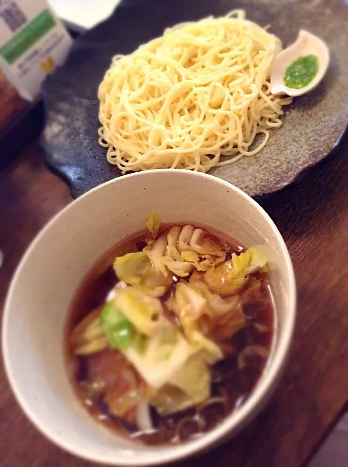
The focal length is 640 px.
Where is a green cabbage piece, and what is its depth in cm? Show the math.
Position in the image: (141, 273)
Endpoints: (115, 258), (166, 288)
Span in the image = √((166 - 115)² + (288 - 258)²) = 59 px
Physical span ≈ 3.1 cm
Distance = focal length · physical span / span in the image = 640 · 3.1 / 59 = 33.6 cm
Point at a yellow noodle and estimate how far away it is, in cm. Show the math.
Position in the image: (191, 97)
Endpoints: (99, 139), (280, 50)
Span in the image = √((280 - 99)² + (139 - 50)²) = 202 px
Physical span ≈ 15.1 cm
Distance = focal length · physical span / span in the image = 640 · 15.1 / 202 = 47.8 cm
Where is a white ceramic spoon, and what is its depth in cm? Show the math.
Position in the image: (292, 55)
Endpoints: (273, 94), (320, 39)
Span in the image = √((320 - 273)² + (94 - 39)²) = 72 px
Physical span ≈ 5.3 cm
Distance = focal length · physical span / span in the image = 640 · 5.3 / 72 = 47.1 cm
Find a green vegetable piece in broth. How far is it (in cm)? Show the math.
Position in the image: (115, 326)
Endpoints: (106, 303), (124, 348)
Span in the image = √((124 - 106)² + (348 - 303)²) = 48 px
Physical span ≈ 2.2 cm
Distance = focal length · physical span / span in the image = 640 · 2.2 / 48 = 29.3 cm
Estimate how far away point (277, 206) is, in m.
0.40
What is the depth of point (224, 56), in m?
0.49
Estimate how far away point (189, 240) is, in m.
0.35
